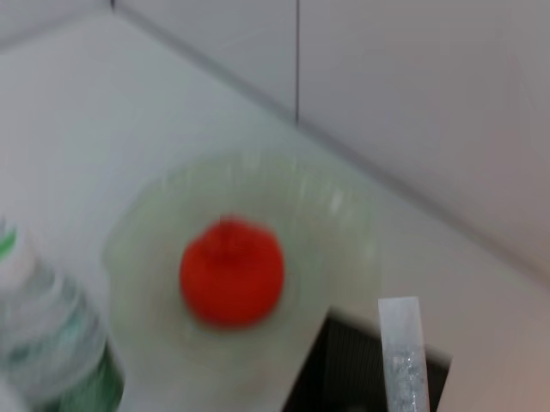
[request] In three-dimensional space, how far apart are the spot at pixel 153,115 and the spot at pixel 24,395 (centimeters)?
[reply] 39.5 cm
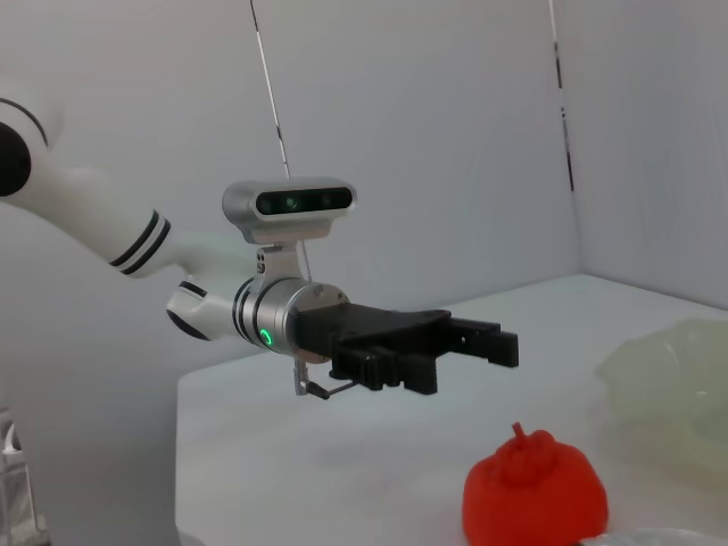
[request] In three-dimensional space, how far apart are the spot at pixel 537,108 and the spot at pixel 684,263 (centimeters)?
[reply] 29.8 cm
